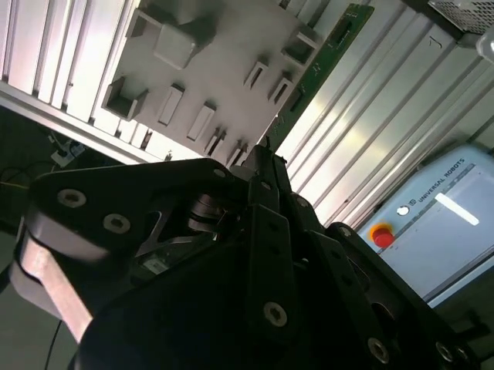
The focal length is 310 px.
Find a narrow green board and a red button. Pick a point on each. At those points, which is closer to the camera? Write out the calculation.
Narrow green board: pixel (289, 116), depth ≈ 16.3 cm
Red button: pixel (383, 238), depth ≈ 45.8 cm
Compare the depths: 16.3 < 45.8
Closer to the camera: narrow green board
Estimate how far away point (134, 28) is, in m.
0.334
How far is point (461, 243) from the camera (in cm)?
48.7
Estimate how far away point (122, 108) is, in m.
0.392
